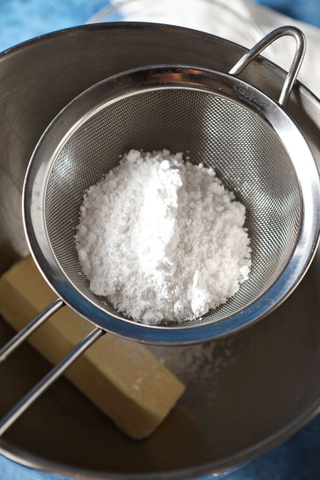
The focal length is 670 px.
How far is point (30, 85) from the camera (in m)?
0.321
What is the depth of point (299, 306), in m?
0.319
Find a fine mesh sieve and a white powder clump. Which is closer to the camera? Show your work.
Fine mesh sieve: at (204, 145), depth ≈ 34.2 cm
White powder clump: at (162, 239), depth ≈ 30.3 cm
Depths: 30.3 < 34.2
Closer: white powder clump
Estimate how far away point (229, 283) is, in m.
0.317
